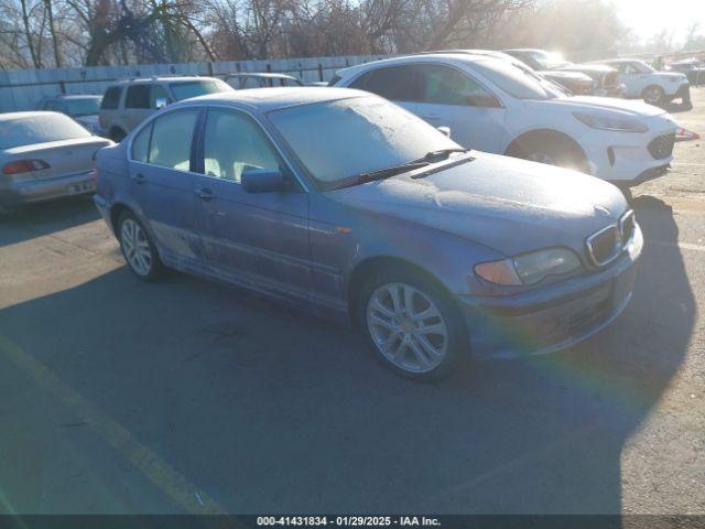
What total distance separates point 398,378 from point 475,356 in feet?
1.86

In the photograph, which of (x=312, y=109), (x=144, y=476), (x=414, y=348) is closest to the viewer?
(x=144, y=476)

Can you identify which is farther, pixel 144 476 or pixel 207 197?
pixel 207 197

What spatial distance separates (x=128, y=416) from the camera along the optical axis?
341 centimetres

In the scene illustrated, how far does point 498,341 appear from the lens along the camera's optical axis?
10.1 ft

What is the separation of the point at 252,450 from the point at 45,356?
213 centimetres

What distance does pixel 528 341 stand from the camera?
3092 millimetres

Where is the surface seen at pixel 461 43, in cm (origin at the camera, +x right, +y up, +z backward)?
(613, 1248, -3294)

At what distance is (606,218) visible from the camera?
3391 mm

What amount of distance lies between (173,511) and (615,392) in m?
2.36

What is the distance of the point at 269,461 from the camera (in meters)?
2.92

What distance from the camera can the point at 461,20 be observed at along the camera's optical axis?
32094mm

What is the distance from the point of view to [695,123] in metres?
14.1

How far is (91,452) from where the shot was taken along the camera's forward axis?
3115mm

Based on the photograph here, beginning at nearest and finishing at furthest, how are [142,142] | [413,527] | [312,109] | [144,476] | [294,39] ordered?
[413,527] < [144,476] < [312,109] < [142,142] < [294,39]

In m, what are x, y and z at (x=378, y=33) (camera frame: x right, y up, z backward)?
(1.39, 12.35, -31.20)

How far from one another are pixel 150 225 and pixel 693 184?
6.58 m

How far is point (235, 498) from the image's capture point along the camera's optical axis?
2699mm

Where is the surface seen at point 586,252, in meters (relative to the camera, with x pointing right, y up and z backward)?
(1.28, 0.06, -3.18)

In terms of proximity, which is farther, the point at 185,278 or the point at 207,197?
the point at 185,278

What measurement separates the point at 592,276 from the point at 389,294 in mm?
1131

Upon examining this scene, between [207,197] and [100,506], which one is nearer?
[100,506]

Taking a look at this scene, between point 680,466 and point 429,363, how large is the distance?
132 centimetres
